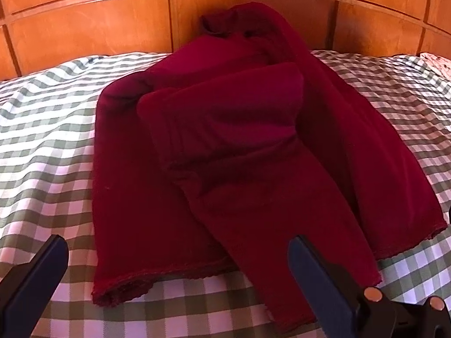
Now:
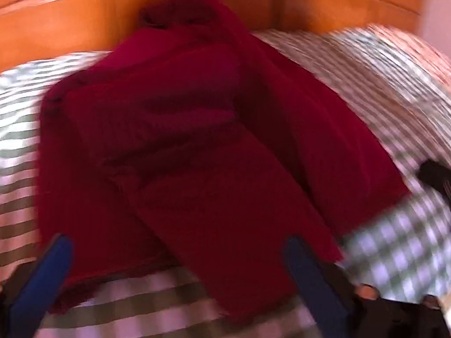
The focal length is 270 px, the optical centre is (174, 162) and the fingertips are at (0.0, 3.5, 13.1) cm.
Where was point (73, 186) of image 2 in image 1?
[133, 184]
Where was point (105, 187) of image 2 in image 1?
[166, 189]
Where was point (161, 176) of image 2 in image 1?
[223, 184]
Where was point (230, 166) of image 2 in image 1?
[288, 181]
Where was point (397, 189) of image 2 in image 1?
[435, 221]
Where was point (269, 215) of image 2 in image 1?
[321, 232]
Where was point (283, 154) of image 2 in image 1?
[337, 175]
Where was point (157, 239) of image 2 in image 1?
[218, 244]
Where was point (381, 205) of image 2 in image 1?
[420, 235]
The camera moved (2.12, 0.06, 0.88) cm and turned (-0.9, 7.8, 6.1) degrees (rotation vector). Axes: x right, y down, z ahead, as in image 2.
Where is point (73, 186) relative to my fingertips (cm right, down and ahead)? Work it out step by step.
Same point in image 1: (133, 184)
Lens distortion: too large to triangulate
Depth ≈ 21.8 cm
Right of the camera ≈ -8.6 cm
Down from the camera ≈ 2.0 cm
Offset = (right, down, depth) - fingertips = (-8.6, 2.0, 21.8) - (0.0, 3.5, 13.1) = (-8.6, -1.5, 8.7) cm
If I closed now, would that point be between the fingertips? no
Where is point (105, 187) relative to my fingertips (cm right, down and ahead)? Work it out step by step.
Same point in image 1: (166, 189)
Lens distortion: too large to triangulate
Depth ≈ 21.7 cm
Right of the camera ≈ -5.8 cm
Down from the camera ≈ 2.1 cm
Offset = (right, down, depth) - fingertips = (-5.8, 2.1, 21.7) - (0.0, 3.5, 13.1) = (-5.8, -1.4, 8.6) cm
If I closed now, would that point be between the fingertips? no
